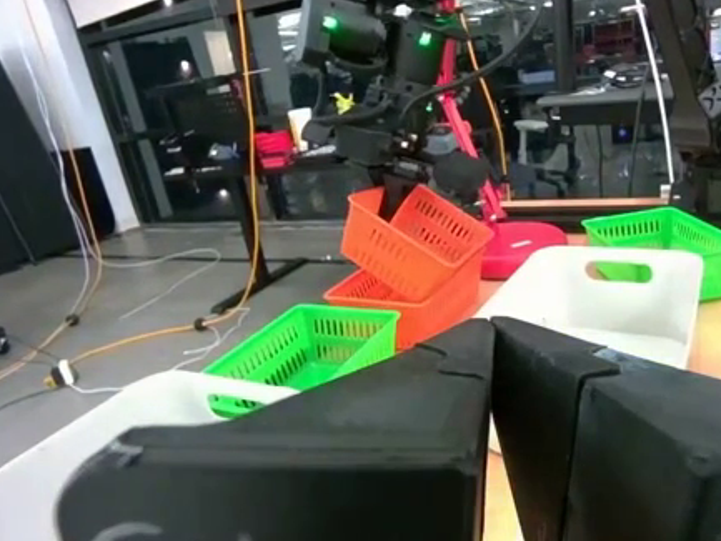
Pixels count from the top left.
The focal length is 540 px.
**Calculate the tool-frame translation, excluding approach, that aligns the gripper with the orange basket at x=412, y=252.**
It's 3.7 centimetres to the left and 10.8 centimetres down.

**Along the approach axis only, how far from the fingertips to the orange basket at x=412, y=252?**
About 34.9 centimetres along the axis.

